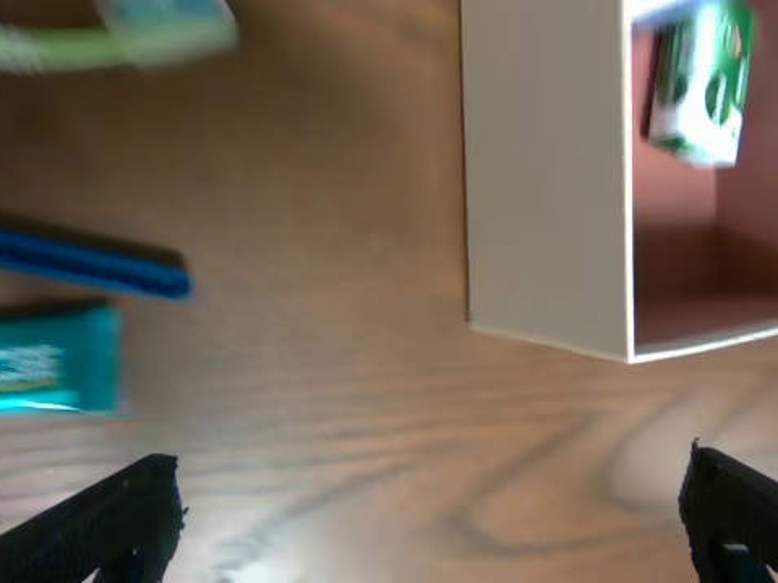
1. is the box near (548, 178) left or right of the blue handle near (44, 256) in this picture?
right
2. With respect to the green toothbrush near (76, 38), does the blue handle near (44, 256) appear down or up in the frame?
down
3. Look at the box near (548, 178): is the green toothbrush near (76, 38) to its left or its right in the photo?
left
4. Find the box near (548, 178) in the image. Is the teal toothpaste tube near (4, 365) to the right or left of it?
left
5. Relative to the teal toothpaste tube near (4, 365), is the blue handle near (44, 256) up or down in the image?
up
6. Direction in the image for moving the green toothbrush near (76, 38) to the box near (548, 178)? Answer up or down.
down
